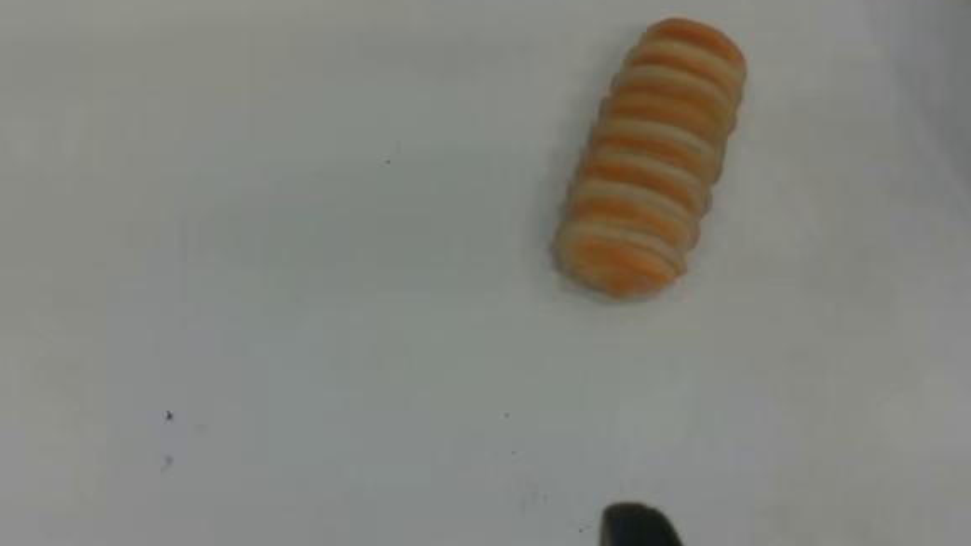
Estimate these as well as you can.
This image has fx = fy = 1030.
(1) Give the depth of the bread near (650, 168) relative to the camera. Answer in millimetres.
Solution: 482
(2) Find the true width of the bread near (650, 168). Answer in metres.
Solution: 0.064
